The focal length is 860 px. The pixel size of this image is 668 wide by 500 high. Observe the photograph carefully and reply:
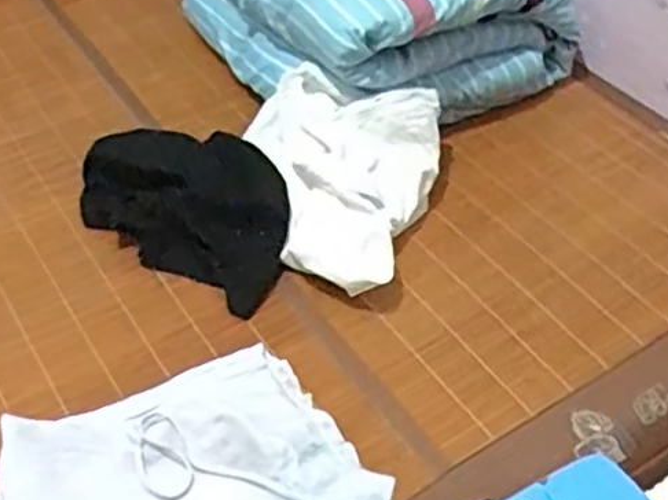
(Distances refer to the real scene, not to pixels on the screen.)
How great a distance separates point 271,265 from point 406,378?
0.833 feet

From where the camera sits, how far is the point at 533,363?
1128 mm

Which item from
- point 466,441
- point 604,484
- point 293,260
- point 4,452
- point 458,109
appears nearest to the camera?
point 604,484

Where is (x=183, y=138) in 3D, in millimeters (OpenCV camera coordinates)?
(-246, -183, 1404)

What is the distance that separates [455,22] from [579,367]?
0.531 meters

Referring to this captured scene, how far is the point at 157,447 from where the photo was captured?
30.06 inches

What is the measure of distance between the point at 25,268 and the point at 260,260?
33.9cm

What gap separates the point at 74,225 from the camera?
4.228 ft

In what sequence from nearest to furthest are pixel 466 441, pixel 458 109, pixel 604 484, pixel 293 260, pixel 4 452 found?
1. pixel 604 484
2. pixel 4 452
3. pixel 466 441
4. pixel 293 260
5. pixel 458 109

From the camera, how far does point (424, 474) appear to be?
103.2 cm

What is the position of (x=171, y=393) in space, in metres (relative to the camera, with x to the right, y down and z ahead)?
(-0.152, 0.134, 0.804)

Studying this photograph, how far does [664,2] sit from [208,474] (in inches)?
43.17

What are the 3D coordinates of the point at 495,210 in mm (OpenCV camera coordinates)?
(248, -60, 1327)

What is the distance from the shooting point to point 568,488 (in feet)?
2.030

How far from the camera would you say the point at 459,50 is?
4.400 ft

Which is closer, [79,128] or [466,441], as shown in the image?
[466,441]

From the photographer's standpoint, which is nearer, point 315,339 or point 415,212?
point 315,339

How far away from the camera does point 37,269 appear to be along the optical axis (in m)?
1.236

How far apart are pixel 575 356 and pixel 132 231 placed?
2.138 ft

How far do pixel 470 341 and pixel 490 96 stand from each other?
48.9 cm

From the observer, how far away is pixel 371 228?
1.187 metres

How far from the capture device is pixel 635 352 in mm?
1142

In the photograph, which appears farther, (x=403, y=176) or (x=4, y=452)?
(x=403, y=176)
